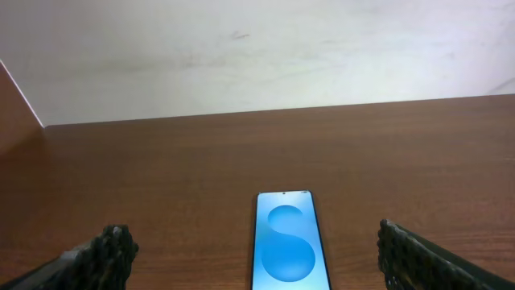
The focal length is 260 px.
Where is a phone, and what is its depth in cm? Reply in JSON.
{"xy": [288, 263], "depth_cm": 26.7}
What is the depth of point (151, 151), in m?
0.50
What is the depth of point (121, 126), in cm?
61.3
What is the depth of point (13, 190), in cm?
42.7
